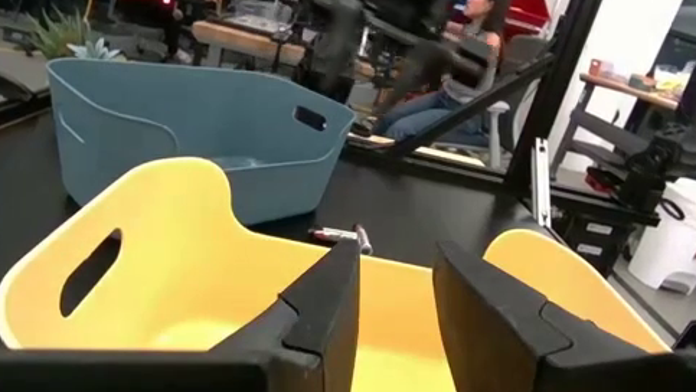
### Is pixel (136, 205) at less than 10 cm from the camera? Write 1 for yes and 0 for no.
0

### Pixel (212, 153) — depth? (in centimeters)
62.5

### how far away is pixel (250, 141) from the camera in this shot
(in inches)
25.1

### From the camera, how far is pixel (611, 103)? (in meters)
3.334

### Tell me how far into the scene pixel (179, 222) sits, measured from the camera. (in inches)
11.6

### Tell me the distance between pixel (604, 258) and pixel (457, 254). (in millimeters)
882

